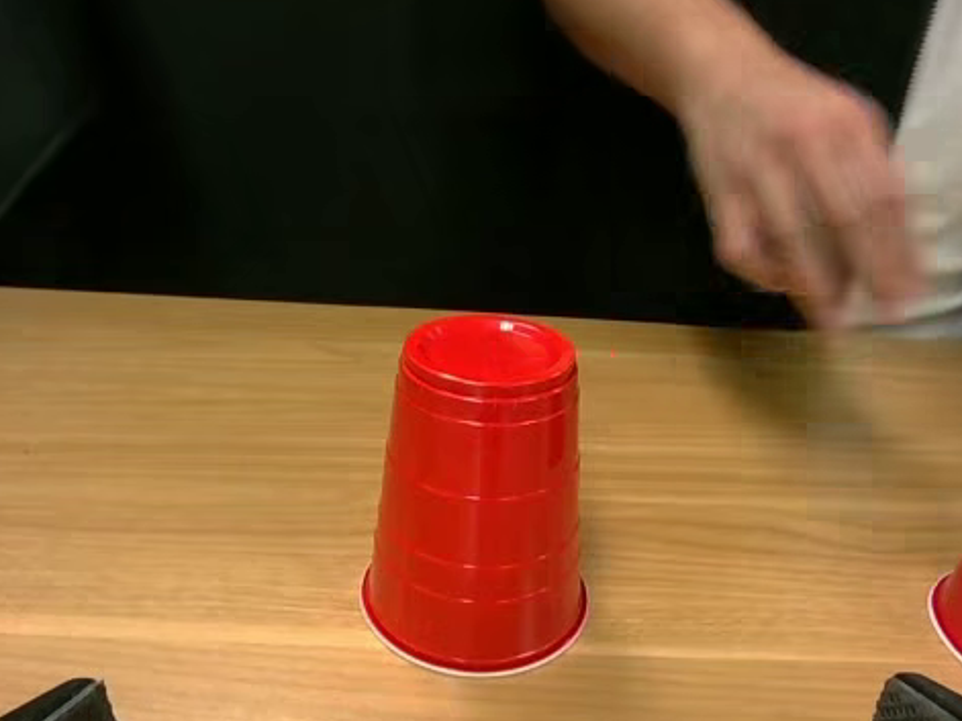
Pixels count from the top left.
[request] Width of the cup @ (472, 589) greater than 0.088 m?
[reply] nope
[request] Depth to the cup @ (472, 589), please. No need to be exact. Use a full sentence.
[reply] Measured from the camera, the cup @ (472, 589) is 0.29 m away.
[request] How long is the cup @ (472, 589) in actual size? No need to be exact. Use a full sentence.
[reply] The estimated length of the cup @ (472, 589) is 0.13 m.
